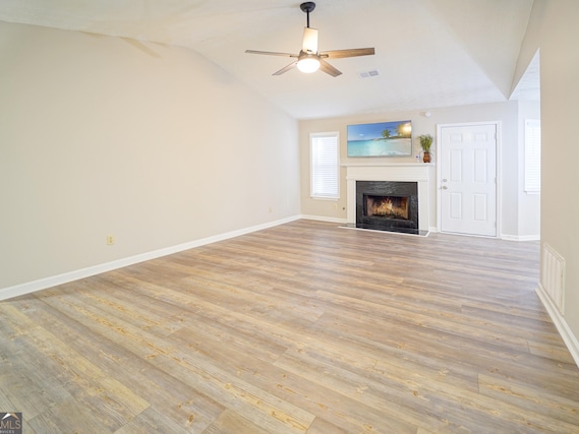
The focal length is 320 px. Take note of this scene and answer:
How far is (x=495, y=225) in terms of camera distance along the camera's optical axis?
593 centimetres

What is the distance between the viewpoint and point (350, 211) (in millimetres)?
7489

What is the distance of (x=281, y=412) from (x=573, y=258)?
2.22 metres

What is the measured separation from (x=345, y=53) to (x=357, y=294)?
105 inches

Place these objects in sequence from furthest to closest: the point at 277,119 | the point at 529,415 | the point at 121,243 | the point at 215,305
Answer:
the point at 277,119
the point at 121,243
the point at 215,305
the point at 529,415

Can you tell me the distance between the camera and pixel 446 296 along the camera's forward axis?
10.6 feet

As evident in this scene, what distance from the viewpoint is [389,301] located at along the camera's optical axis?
3.10 metres

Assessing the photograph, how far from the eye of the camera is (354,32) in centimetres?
429

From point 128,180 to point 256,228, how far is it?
2968 mm

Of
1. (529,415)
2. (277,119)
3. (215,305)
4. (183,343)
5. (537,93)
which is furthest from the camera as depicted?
(277,119)

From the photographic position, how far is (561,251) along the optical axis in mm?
2546

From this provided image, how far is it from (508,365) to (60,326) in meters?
3.37

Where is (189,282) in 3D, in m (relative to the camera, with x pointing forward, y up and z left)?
(3.70, -0.76, 1.17)

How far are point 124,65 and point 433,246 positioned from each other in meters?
5.33

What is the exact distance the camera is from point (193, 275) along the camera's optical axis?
392cm

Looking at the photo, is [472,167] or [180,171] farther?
[472,167]

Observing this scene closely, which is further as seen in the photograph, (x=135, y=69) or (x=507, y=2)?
(x=135, y=69)

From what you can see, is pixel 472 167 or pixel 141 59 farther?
pixel 472 167

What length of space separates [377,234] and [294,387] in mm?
4791

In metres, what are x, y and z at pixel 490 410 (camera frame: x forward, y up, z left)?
(1.70, -1.01, -1.05)

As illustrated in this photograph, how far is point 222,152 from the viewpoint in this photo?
19.1 feet

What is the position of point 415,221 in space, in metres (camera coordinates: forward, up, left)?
(6.66, -0.08, -2.60)

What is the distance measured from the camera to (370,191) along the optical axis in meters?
7.14
